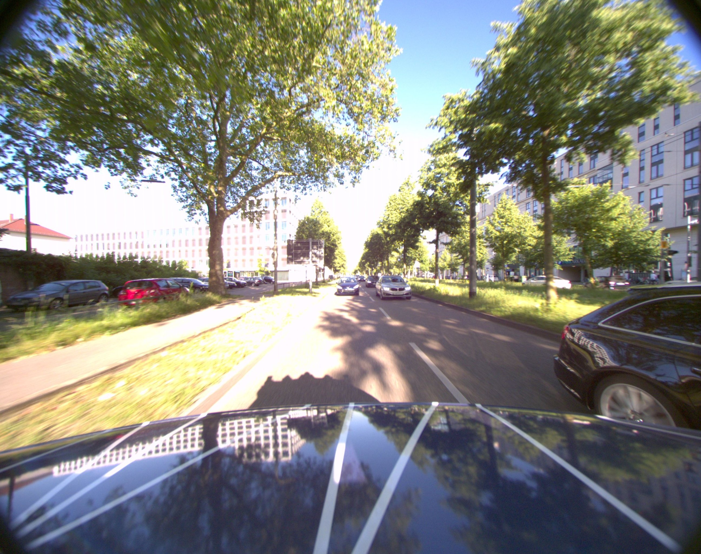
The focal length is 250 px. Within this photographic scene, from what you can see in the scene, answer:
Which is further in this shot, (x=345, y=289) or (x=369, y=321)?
(x=345, y=289)

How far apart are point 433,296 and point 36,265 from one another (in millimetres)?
23767

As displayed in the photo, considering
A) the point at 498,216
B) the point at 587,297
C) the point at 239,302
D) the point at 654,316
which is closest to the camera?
the point at 654,316

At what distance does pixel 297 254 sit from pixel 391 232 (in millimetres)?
10664

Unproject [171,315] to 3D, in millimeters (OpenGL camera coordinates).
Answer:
(-6128, -1208, -8375)

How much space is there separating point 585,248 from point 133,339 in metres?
25.0

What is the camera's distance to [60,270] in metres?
16.4

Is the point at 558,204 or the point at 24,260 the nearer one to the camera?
the point at 24,260

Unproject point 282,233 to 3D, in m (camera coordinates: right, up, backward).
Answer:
(-19.87, 13.06, -70.07)

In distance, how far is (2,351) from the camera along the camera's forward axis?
4.43 m

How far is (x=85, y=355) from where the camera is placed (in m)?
4.74

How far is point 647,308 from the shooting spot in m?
1.99

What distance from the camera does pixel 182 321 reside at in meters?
8.17

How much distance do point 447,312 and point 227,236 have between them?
258 feet

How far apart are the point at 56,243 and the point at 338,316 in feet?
307

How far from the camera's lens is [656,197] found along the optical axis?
106 ft

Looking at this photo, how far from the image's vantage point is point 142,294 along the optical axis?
11.1m

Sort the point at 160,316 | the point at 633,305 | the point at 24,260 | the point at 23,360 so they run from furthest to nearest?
the point at 24,260 > the point at 160,316 > the point at 23,360 > the point at 633,305

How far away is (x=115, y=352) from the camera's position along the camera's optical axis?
4.86 metres

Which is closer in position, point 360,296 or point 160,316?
point 160,316

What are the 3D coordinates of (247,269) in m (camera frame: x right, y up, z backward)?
(-30.88, 2.98, -72.89)

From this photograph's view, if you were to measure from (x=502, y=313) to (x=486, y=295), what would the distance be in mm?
4250

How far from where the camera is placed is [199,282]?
24.5 metres
